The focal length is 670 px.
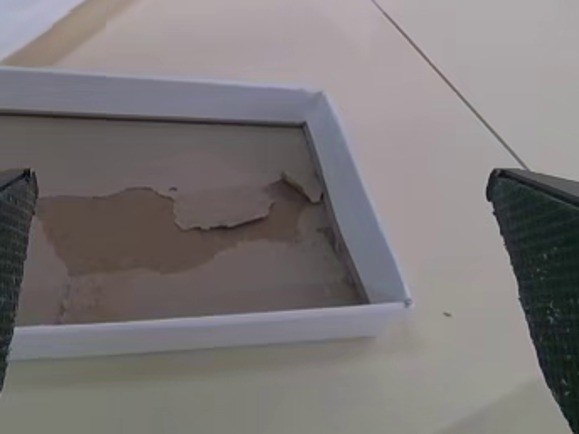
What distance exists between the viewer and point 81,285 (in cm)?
20.0

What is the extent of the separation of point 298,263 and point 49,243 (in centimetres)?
8.5

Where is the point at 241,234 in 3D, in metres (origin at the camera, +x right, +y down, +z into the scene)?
(-0.017, 0.006, 0.235)

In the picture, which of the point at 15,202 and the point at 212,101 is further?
the point at 212,101

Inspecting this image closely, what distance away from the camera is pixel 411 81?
1.079 ft

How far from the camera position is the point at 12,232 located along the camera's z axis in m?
0.088

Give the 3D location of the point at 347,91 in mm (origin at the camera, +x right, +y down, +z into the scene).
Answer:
(26, -57, 306)

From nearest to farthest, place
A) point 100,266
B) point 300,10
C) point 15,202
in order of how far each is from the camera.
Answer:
point 15,202 < point 100,266 < point 300,10

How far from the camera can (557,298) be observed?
90 mm

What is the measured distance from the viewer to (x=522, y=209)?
0.099 meters

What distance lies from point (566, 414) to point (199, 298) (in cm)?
13.9

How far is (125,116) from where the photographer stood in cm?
24.3

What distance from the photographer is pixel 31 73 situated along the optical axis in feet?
0.721

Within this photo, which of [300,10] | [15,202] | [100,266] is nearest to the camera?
[15,202]

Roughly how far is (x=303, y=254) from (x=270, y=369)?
4.6 cm

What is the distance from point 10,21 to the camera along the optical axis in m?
0.251

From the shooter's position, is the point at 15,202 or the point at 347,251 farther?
the point at 347,251

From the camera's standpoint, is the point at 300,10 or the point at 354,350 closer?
the point at 354,350

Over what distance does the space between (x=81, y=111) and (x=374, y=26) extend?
0.573 feet

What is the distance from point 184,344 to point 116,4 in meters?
0.162

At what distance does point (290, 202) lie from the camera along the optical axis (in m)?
0.251

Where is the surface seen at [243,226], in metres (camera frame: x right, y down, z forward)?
(-0.017, 0.003, 0.238)
